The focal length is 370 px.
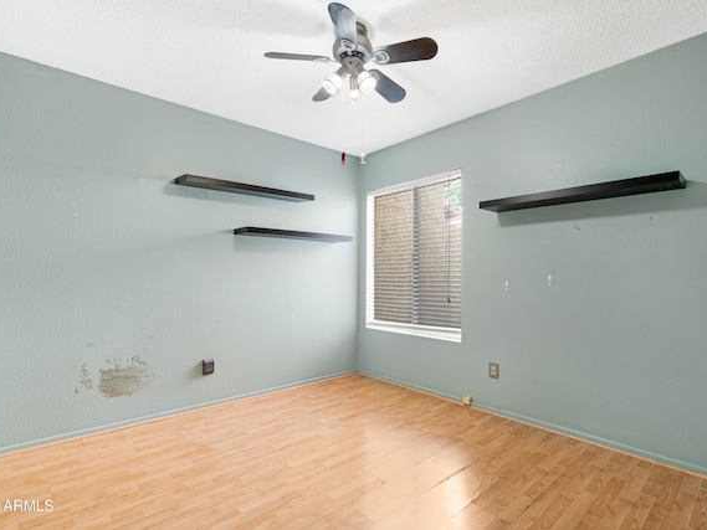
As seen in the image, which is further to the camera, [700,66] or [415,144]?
[415,144]

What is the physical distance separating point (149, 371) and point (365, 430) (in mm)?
1753

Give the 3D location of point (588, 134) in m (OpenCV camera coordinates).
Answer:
(1.67, -0.93, 2.57)

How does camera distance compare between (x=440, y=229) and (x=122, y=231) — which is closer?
(x=122, y=231)

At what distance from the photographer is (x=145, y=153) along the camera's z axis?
9.72 feet

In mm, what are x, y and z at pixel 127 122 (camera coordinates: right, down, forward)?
(-1739, -1102, 2877)

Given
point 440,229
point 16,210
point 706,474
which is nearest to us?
point 706,474

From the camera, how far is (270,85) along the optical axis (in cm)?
276

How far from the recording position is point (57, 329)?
2593 mm

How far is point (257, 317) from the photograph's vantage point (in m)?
3.53

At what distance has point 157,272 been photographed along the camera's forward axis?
3.00 meters

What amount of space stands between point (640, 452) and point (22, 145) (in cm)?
447

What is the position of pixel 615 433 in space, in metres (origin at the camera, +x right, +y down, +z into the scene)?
(1.72, 1.11, 2.38)

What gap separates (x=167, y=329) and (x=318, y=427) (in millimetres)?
1458

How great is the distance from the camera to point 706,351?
6.81 ft

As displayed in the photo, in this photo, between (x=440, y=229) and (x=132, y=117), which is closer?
(x=132, y=117)

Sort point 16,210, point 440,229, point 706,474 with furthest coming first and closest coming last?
point 440,229 > point 16,210 > point 706,474

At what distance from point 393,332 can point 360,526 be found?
2340mm

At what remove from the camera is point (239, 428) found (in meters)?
2.77

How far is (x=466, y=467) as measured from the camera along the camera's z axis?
2.17m

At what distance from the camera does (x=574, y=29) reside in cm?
209

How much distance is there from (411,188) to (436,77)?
1414 mm

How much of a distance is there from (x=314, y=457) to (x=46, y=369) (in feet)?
6.30
